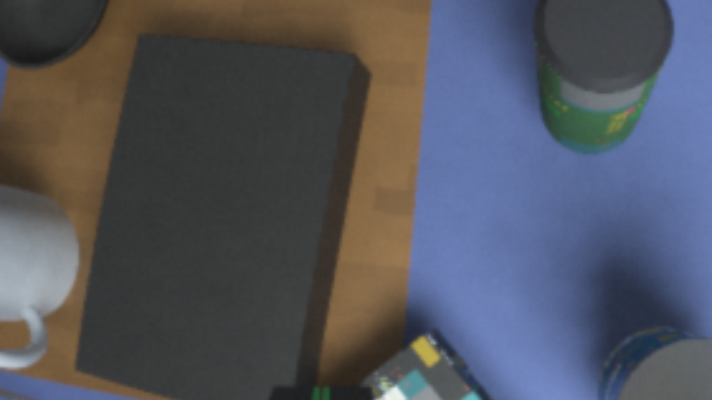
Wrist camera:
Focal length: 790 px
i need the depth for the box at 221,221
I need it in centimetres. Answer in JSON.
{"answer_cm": 40.1}
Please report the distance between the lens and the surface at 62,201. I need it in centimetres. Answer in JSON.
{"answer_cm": 47.3}
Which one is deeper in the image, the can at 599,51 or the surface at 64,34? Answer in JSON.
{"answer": "surface at 64,34"}
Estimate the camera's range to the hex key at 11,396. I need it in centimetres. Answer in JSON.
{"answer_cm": 46.2}
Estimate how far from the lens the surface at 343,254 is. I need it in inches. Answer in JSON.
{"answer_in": 16.7}
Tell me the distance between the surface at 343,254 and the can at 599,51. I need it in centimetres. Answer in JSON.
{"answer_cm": 19.8}
